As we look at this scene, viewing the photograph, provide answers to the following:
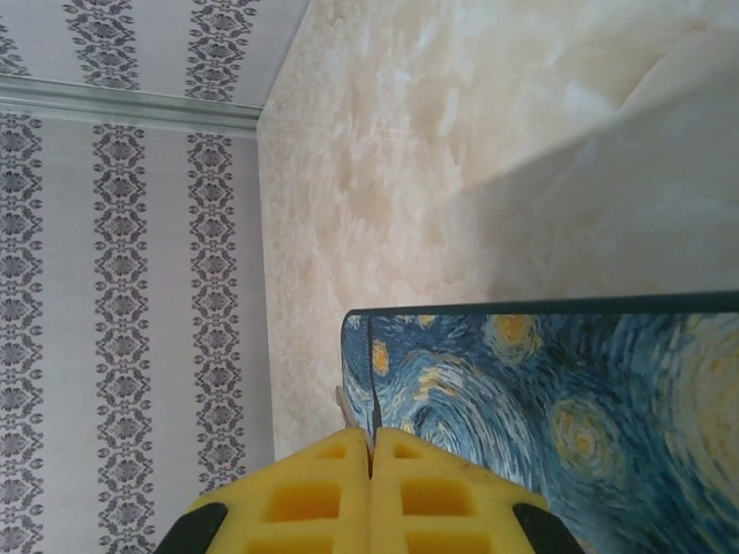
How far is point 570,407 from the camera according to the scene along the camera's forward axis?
0.086m

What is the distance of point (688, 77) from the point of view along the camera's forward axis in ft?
0.441

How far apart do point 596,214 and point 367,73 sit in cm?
23.4

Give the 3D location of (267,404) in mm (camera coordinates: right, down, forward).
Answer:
(-166, 199, 736)

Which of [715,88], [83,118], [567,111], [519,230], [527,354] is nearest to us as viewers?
[527,354]

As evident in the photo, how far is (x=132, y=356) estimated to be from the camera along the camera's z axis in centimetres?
66.7

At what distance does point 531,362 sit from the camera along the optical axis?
0.095 metres

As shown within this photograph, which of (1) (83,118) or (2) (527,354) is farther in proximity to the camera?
(1) (83,118)

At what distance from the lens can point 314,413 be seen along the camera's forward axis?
48.6cm

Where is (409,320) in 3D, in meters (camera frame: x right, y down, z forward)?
(0.013, 0.012, 0.144)

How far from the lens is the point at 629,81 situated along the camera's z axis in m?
0.151

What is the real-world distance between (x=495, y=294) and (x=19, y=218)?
69.2 centimetres

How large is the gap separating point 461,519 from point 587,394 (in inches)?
1.45

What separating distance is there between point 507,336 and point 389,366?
0.192 feet

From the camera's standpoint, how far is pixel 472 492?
68 mm

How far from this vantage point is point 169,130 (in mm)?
723

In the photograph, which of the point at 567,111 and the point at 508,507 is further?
the point at 567,111

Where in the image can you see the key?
[344,411]
